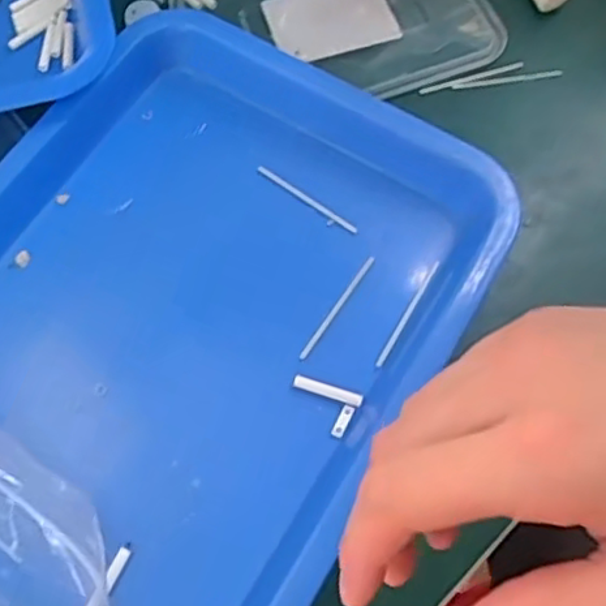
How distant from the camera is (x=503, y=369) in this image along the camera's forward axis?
21.8cm

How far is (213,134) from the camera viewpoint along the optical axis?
0.40m

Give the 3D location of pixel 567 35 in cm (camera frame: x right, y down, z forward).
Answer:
(14.9, -15.2, 43.7)

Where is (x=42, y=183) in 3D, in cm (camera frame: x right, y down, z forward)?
(-13.2, -6.0, 37.7)

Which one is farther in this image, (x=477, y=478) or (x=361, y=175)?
(x=361, y=175)

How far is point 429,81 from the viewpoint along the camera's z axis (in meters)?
0.42

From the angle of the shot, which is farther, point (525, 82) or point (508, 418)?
point (525, 82)

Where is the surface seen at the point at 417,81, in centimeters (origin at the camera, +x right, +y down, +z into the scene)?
(6.3, -12.2, 42.1)

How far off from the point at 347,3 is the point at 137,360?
23.4 centimetres

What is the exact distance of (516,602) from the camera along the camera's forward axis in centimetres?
20.4

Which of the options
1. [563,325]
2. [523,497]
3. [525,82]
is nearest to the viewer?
[523,497]

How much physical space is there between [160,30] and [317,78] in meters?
0.09

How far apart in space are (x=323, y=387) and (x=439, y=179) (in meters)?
0.11

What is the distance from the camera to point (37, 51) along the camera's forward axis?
399 mm

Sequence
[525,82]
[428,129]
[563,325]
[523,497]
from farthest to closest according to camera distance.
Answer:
1. [525,82]
2. [428,129]
3. [563,325]
4. [523,497]

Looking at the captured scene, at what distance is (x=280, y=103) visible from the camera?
39.1cm

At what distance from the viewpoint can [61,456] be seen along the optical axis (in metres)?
0.38

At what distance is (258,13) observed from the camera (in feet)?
1.42

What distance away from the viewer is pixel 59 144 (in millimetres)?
376

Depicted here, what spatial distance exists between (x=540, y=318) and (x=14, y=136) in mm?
287

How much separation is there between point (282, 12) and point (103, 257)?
17.6cm

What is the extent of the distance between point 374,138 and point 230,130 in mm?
77

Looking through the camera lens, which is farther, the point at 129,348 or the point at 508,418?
the point at 129,348
